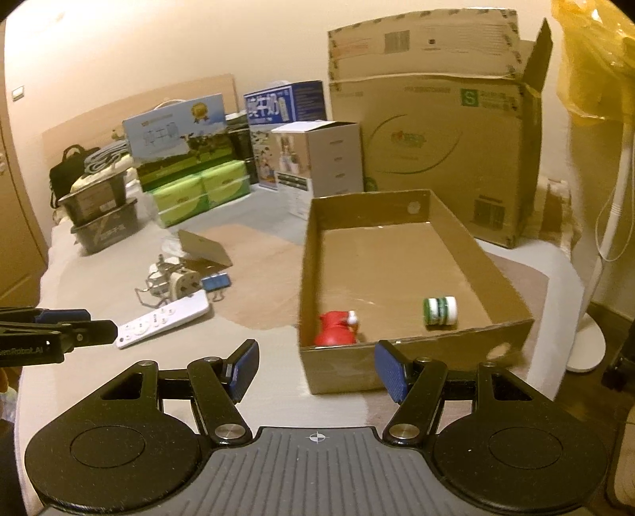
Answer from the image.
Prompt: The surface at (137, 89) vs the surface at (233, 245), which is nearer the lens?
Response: the surface at (233, 245)

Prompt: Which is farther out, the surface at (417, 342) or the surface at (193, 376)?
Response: the surface at (417, 342)

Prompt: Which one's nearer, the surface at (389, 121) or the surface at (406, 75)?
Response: the surface at (406, 75)

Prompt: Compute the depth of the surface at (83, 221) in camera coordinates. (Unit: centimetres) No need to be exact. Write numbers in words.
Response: fifty-seven centimetres

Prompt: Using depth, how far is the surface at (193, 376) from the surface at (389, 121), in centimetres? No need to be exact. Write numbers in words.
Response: fifty-three centimetres

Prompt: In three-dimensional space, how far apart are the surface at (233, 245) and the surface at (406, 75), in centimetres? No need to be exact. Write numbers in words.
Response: forty-three centimetres

